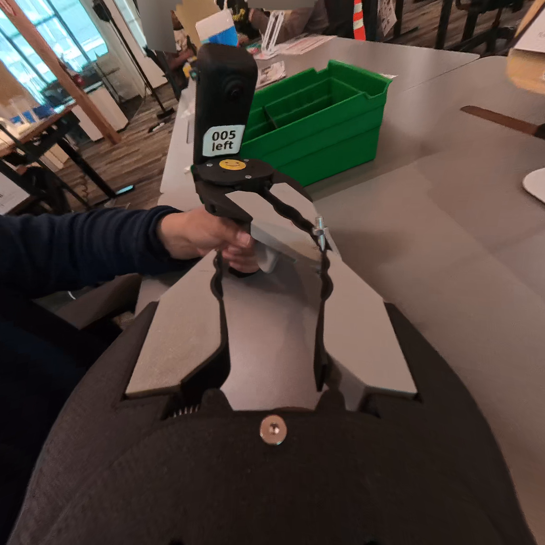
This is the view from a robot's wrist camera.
Question: Estimate how far from the lens point (348,20) is. Tell me briefly.
Answer: Point (348,20) sits about 160.0 centimeters away.

Question: Tell me the distance between the camera and point (351,151). Tell me briefly.
Answer: Point (351,151) sits about 34.6 centimeters away.

Question: I'd like to know which is nearer the camera: point (240,333) or point (531,435). Tell me briefly.
Answer: Going with point (531,435).

Question: What distance separates point (478,387) from the camera? Tell me briefly.
Answer: 16.6 centimeters, roughly.

